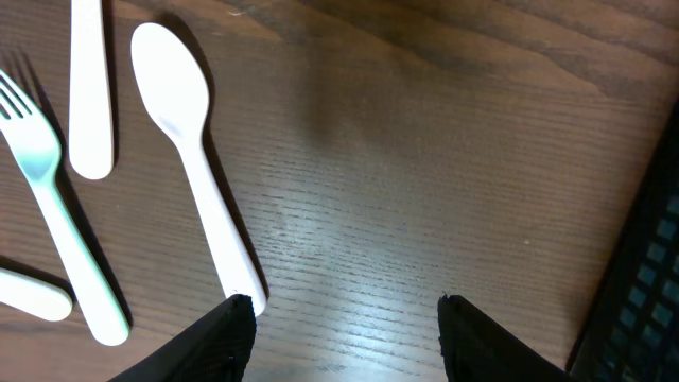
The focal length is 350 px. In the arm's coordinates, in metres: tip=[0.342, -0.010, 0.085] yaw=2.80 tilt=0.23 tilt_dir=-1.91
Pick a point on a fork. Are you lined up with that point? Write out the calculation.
Fork: pixel (27, 128)
Spot straight below the gripper: (340, 214)
Gap right in the image ≈ -0.163 m
Gap up in the image ≈ 0.045 m
Image right, in the arm's axes = (cos(yaw), sin(yaw)) = (cos(2.80), sin(2.80)) = (-0.942, 0.335)
Image up, in the arm's axes = (-sin(yaw), cos(yaw)) = (-0.335, -0.942)
Move = gap right · image right + gap up · image up = -0.163 · (-0.942, 0.335) + 0.045 · (-0.335, -0.942) = (0.138, -0.097) m
Goal = tip + move = (0.342, -0.010) + (0.138, -0.097) = (0.480, -0.107) m
Length of the move = √(0.138² + (-0.097)²) = 0.169 m
Lined up (within 0.02 m)? 0.169 ≥ 0.02, so no
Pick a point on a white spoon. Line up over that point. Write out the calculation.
White spoon: pixel (34, 296)
Spot straight below the gripper: (340, 214)
Gap right in the image ≈ -0.179 m
Gap up in the image ≈ -0.052 m
Image right, in the arm's axes = (cos(yaw), sin(yaw)) = (cos(2.80), sin(2.80)) = (-0.942, 0.335)
Image up, in the arm's axes = (-sin(yaw), cos(yaw)) = (-0.335, -0.942)
Move = gap right · image right + gap up · image up = -0.179 · (-0.942, 0.335) + (-0.052) · (-0.335, -0.942) = (0.186, -0.011) m
Goal = tip + move = (0.342, -0.010) + (0.186, -0.011) = (0.528, -0.021) m
Length of the move = √(0.186² + (-0.011)²) = 0.186 m
Lined up before moving (within 0.02 m)? 0.186 ≥ 0.02, so no
